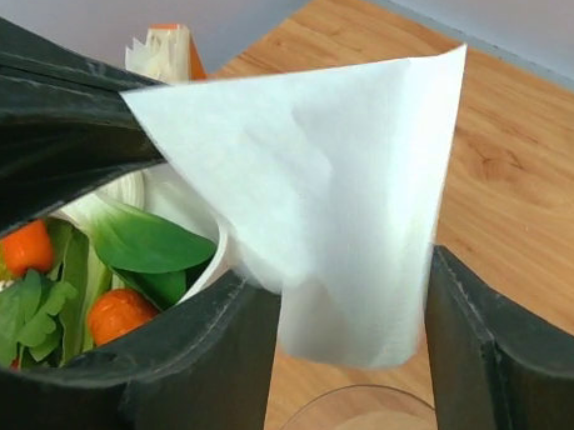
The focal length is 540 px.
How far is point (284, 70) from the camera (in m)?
0.79
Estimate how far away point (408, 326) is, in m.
0.14
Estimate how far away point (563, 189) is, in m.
0.60
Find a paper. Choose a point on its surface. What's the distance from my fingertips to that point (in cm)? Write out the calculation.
Where the fingertips would meet: at (330, 255), depth ≈ 14.9 cm
Paper: at (308, 150), depth ≈ 15.0 cm
Ahead = object depth − fingertip depth = 15.0 − 14.9 = 0.1 cm
Right of the fingertips ≈ -0.6 cm
Down from the fingertips ≈ -2.9 cm
Total distance = √(ahead² + right² + down²) = √(0.1² + (-0.6)² + (-2.9)²) = 3.0 cm
